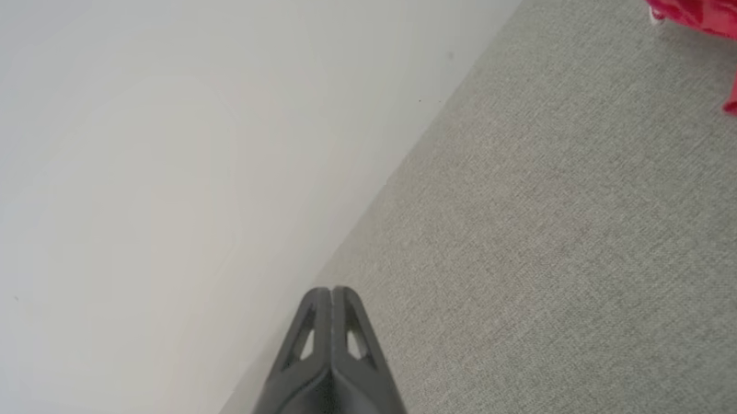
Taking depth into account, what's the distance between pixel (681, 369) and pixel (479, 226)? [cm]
12.7 cm.
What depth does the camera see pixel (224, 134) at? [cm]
59.6 cm.
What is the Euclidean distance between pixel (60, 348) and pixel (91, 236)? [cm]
21.3 cm.
